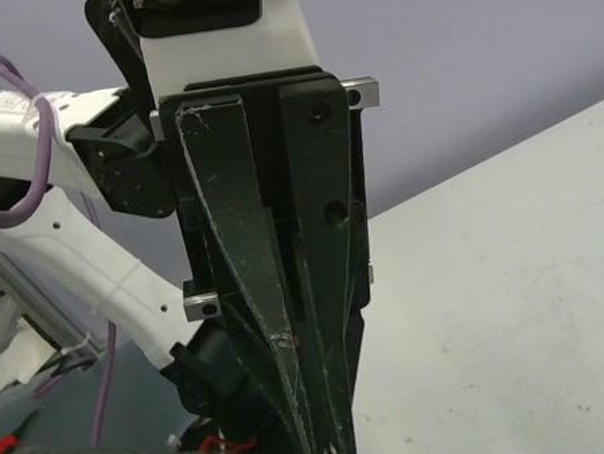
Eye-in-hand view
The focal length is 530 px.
**Question:** Work out which of the spot at pixel (42, 82) and the spot at pixel (108, 262) is closer to the camera.
**Answer:** The spot at pixel (108, 262).

**Question:** What distance is there between the spot at pixel (108, 262) and the spot at pixel (222, 150) (centimetres)?
**Answer:** 36.3 cm.

**Question:** How much more depth does the spot at pixel (556, 279) have than the spot at pixel (308, 365) (centimetres)?
**Answer:** 36.7 cm.

